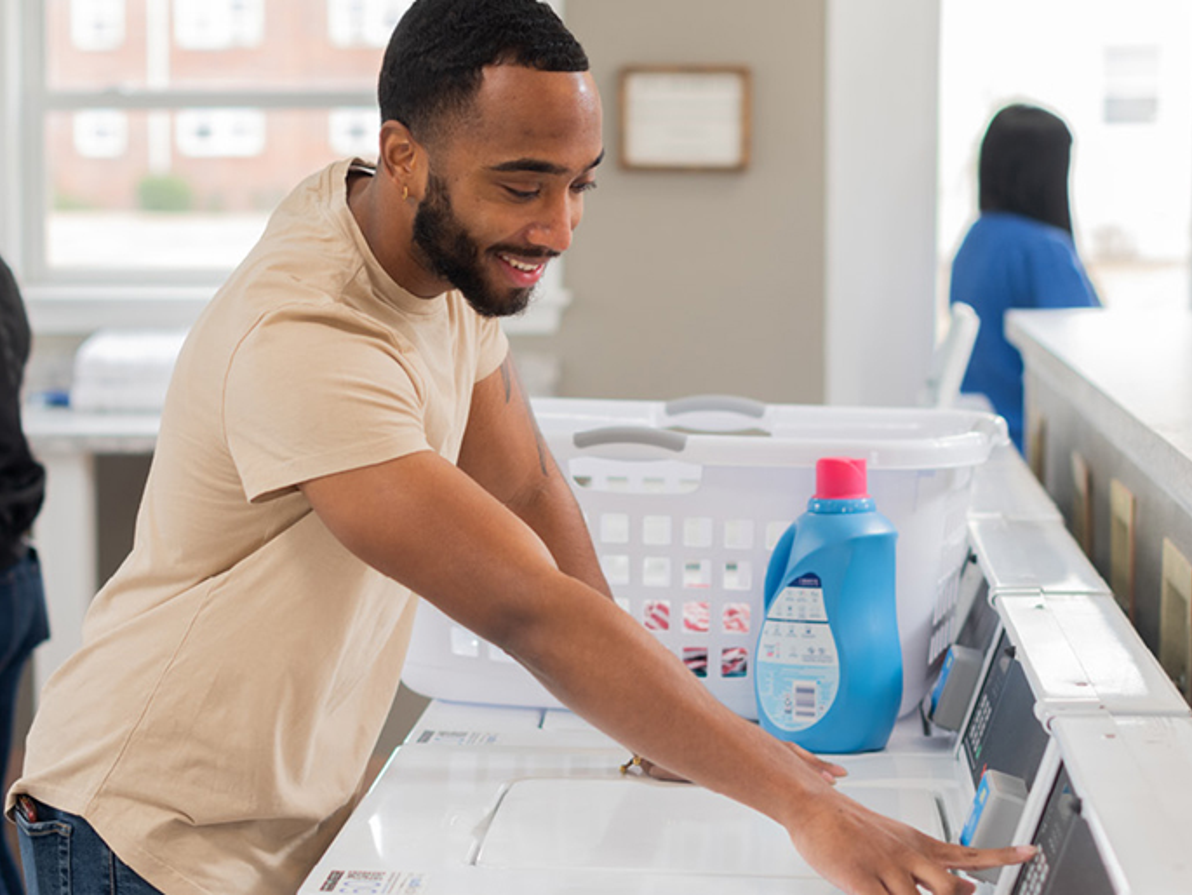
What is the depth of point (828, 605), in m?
1.627
